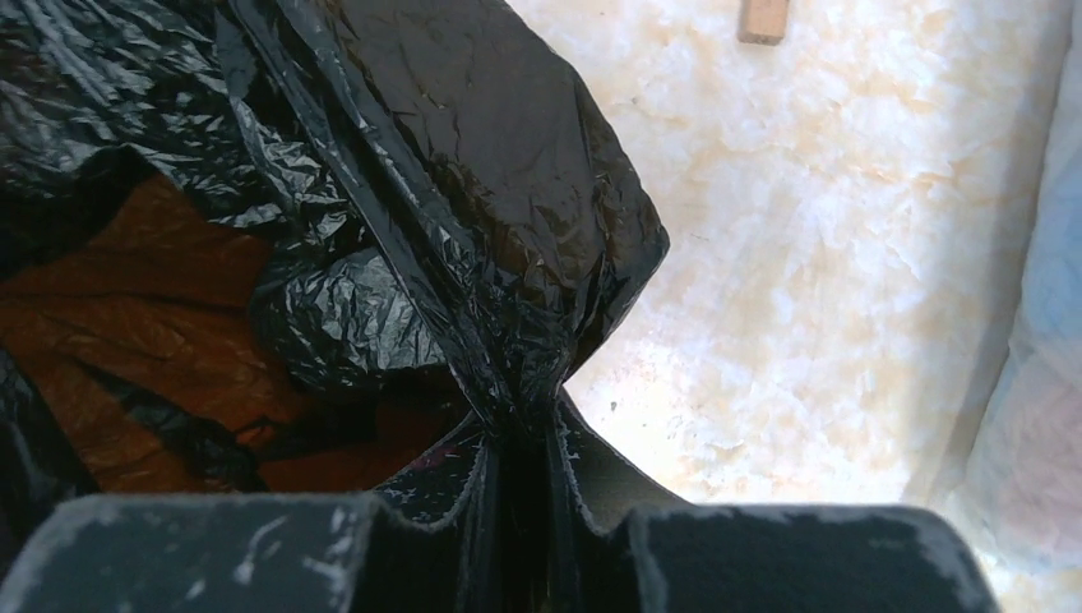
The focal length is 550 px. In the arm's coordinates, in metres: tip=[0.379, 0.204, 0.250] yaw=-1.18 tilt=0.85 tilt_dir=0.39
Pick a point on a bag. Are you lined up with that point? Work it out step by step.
Bag: pixel (422, 192)
Going straight down, the gripper lands at: (526, 386)
Gap right in the picture: about -0.019 m
Gap up in the picture: about 0.045 m
Picture right, in the arm's axes = (cos(yaw), sin(yaw)) = (cos(-1.18), sin(-1.18)) = (0.381, -0.925)
Picture up, in the arm's axes = (-sin(yaw), cos(yaw)) = (0.925, 0.381)
Move = gap right * picture right + gap up * picture up = -0.019 * (0.381, -0.925) + 0.045 * (0.925, 0.381) = (0.034, 0.035) m
New position = tip + move = (0.379, 0.204) + (0.034, 0.035) = (0.413, 0.239) m
Distance to move = sqrt(0.034^2 + 0.035^2) = 0.049 m
Lined up (within 0.02 m)? 0.049 >= 0.02, so no
